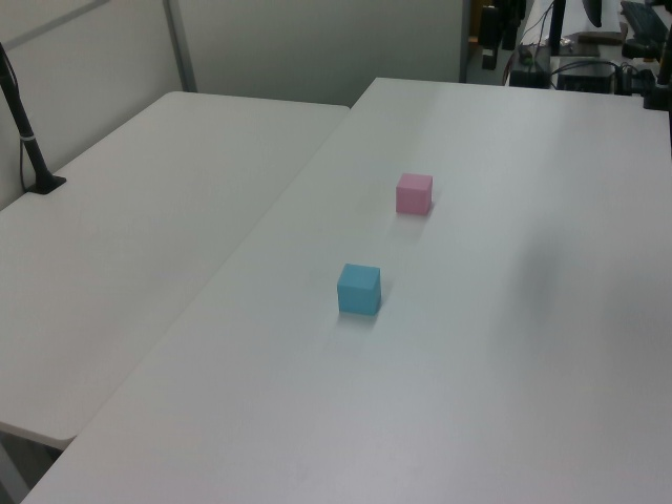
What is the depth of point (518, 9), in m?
1.02
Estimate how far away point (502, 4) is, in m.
0.98
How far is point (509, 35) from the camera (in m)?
1.09
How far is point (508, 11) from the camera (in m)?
1.00
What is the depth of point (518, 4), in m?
1.01
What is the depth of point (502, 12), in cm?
98.8
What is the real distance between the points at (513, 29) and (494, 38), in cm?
11.8
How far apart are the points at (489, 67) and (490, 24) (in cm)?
7.6
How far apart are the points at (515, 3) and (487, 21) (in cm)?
7.8
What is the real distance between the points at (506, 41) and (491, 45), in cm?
12.4
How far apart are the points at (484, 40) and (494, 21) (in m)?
0.03
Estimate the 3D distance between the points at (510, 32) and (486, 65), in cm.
10.2
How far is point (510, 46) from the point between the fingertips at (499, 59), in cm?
4.4
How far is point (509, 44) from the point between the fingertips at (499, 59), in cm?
4.5
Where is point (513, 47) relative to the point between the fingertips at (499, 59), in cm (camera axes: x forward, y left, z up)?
2.1, -3.0, 2.6
